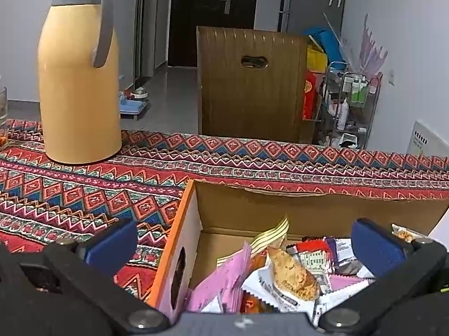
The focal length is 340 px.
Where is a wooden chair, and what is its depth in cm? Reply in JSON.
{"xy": [251, 81], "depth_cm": 111.7}
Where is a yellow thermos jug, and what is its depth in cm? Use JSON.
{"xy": [80, 68], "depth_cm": 43.4}
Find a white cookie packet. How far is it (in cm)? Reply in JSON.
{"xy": [289, 277], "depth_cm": 23.6}
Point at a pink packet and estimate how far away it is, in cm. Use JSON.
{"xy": [221, 281], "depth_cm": 23.0}
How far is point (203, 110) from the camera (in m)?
1.100
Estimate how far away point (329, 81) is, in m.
2.138
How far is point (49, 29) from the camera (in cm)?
41.8
